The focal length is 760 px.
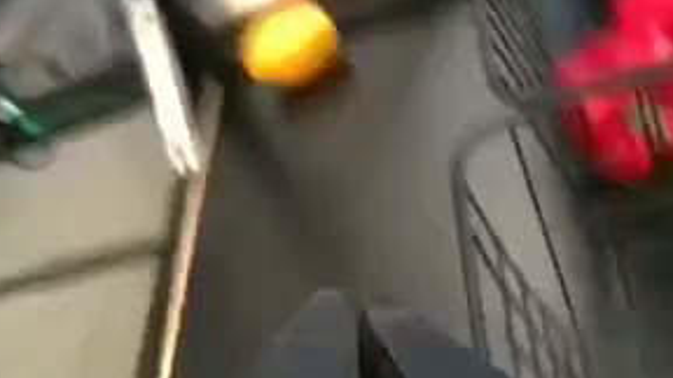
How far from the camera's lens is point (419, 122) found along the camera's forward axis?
1.779 ft

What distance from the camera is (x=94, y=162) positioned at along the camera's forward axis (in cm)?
72.0

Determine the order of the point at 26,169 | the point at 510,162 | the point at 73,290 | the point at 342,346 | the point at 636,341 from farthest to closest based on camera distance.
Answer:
the point at 26,169
the point at 73,290
the point at 510,162
the point at 636,341
the point at 342,346

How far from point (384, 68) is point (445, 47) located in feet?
0.16

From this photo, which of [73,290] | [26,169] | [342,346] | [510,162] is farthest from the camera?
[26,169]

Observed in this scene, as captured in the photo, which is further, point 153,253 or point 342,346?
point 153,253

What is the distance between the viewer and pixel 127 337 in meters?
0.54

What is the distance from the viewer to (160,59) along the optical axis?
0.64 meters

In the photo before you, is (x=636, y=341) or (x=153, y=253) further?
(x=153, y=253)

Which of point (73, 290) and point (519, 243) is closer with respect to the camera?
point (519, 243)

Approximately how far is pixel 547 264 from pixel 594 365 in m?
0.07

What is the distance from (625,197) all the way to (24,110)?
0.65 metres

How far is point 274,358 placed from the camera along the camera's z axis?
8.1cm

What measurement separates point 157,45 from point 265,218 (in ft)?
0.65

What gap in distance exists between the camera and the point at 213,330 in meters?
0.51

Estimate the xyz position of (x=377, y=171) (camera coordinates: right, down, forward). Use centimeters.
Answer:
(2.7, -1.2, 52.6)

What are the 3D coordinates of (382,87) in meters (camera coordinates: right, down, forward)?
(0.034, -0.077, 0.586)

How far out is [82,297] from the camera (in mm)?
592

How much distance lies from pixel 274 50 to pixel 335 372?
1.860ft

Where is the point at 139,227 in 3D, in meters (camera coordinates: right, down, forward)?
(-0.164, 0.032, 0.621)

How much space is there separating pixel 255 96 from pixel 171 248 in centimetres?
15.6

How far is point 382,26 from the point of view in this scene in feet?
2.10

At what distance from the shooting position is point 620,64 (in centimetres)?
41.9
